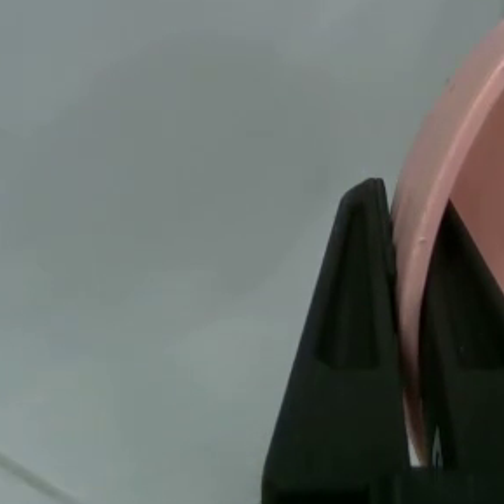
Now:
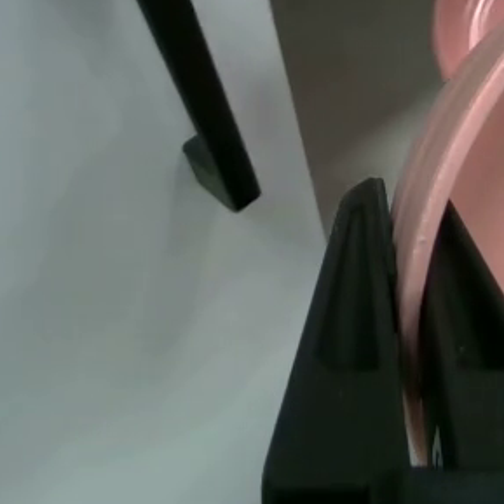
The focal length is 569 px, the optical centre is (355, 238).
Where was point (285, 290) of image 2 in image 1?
hidden
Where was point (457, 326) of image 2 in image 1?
on the gripper
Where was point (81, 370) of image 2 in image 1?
[398, 117]
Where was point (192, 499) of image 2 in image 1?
hidden
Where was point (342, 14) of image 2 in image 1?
out of view
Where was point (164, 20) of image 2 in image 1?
out of view
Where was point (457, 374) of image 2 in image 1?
on the gripper
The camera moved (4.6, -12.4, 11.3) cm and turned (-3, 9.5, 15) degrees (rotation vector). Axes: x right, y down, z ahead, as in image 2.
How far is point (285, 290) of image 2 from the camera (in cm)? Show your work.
Same point in image 1: hidden, so can't triangulate
Depth by eye: about 26.6 cm
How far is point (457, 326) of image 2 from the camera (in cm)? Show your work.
Same point in image 1: it moves with the camera, so can't triangulate
Depth by eye: about 9.4 cm
